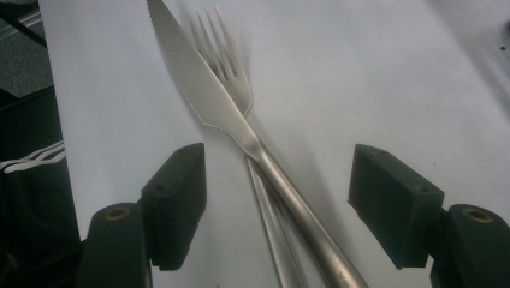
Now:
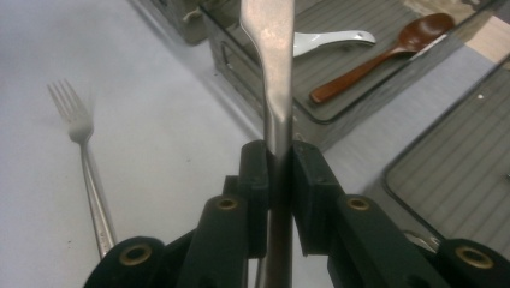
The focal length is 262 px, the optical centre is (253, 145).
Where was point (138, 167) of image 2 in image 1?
[337, 193]
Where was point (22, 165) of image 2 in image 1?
[156, 131]
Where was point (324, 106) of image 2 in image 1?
out of view
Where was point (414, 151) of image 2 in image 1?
out of view
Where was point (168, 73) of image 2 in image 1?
[405, 26]
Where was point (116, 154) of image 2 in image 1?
[300, 156]
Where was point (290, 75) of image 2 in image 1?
moved
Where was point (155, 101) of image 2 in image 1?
[377, 75]
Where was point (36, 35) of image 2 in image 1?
out of view
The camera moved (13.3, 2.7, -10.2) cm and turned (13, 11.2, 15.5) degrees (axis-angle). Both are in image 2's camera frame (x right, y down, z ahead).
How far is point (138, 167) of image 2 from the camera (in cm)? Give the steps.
Match in image 1: (337, 193)
Lens distortion: small
With the camera's turn undone = (337, 193) rotated by (-13, -11.2, -15.5) degrees = (305, 235)
Shift in x = 305 - 138 = 167 px
Pixels from centre = 305 - 253 = 52 px
Depth = (focal length * move right - pixels from centre * move ahead) / shift = (262 * 13.3 - 52 * (-10.2)) / 167 = (3484.6 - (-530.4)) / 167 = 4015 / 167 = 24.0 cm
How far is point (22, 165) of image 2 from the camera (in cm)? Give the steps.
Match in image 1: (156, 131)
Lens distortion: small
With the camera's turn undone = (156, 131) rotated by (-13, -11.2, -15.5) degrees = (97, 230)
Shift in x = 97 - 22 = 75 px
Pixels from centre = 97 - 253 = -156 px
Depth = (focal length * move right - pixels from centre * move ahead) / shift = (262 * 13.3 - (-156) * (-10.2)) / 75 = (3484.6 - 1591.2) / 75 = 1893.4 / 75 = 25.2 cm
